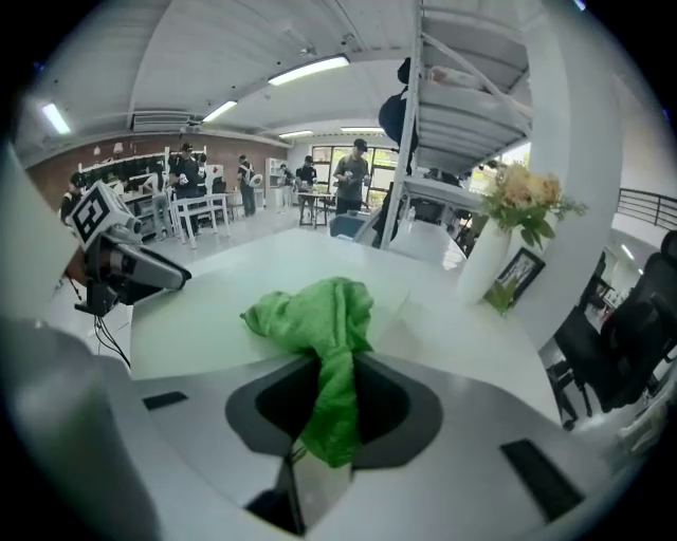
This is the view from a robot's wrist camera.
Prompt: What is the distance between the camera and the surface at (486, 212)?
Response: about 240 mm

Prompt: What's the range from the camera to the surface at (394, 283)?
Response: about 358 mm

Prompt: Distance of the surface at (487, 293) relative to the surface at (360, 385)?
Response: about 417 mm

